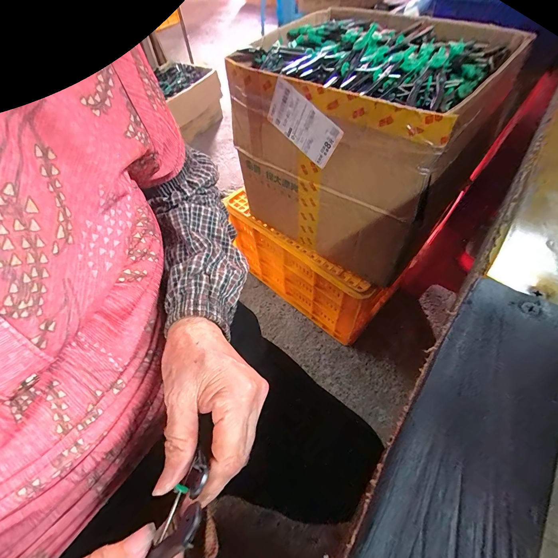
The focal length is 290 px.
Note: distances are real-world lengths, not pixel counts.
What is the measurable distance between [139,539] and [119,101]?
26.7 centimetres

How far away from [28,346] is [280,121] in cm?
47.4

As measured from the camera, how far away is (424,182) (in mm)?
410

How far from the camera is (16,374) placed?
5.85 inches

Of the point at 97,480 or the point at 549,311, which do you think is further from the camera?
the point at 97,480

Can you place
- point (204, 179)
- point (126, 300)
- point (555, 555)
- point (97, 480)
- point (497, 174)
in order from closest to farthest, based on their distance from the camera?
point (555, 555), point (126, 300), point (97, 480), point (204, 179), point (497, 174)

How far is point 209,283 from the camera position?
9.76 inches

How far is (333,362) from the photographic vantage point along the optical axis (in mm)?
798

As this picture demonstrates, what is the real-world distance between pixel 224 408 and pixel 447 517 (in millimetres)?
119

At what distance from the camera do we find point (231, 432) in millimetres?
174

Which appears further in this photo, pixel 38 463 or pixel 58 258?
pixel 38 463

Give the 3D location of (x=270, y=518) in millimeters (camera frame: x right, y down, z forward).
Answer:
(-18, 523, 628)

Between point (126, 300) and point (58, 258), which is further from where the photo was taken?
point (126, 300)

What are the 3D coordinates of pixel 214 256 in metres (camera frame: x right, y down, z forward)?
(-0.060, -0.021, 0.269)

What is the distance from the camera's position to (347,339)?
80.2 cm

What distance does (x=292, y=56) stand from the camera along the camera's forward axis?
1.782ft

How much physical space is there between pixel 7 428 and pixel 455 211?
28.13 inches

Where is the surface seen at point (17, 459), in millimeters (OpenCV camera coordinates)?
(-155, 107, 171)

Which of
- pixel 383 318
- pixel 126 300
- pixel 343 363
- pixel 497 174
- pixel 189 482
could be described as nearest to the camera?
pixel 189 482

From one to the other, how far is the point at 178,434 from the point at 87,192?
0.529 ft

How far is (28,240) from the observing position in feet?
0.481

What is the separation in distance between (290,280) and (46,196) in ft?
2.244

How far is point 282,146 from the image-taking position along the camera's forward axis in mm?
520
